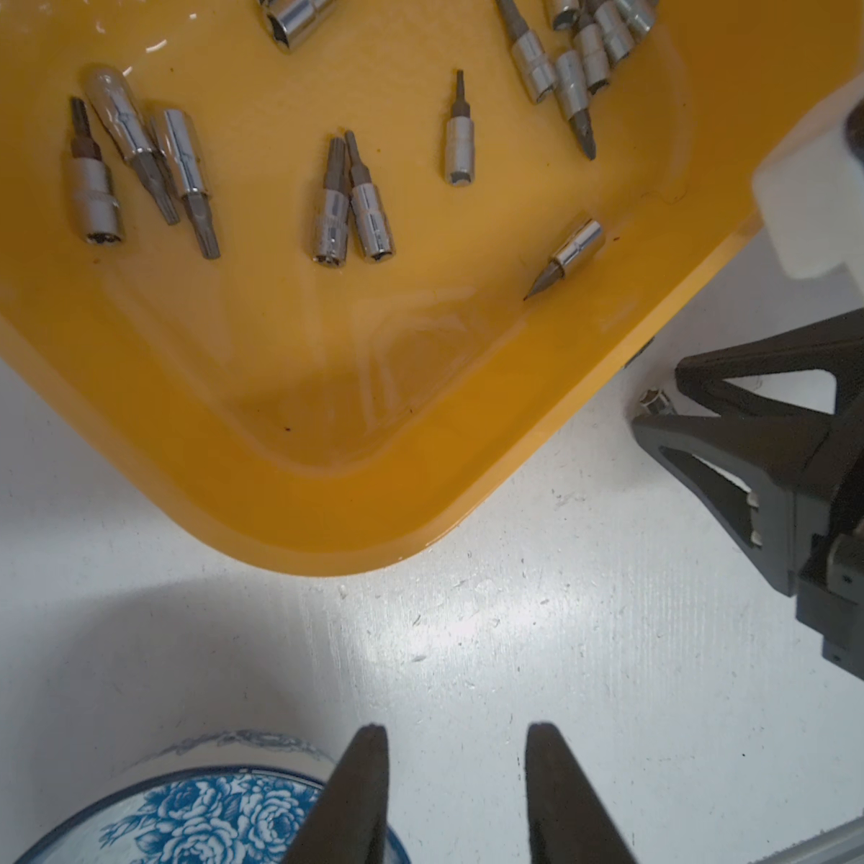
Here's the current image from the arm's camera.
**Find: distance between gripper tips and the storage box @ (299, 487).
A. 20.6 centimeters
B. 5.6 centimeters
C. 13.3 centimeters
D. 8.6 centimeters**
D. 8.6 centimeters

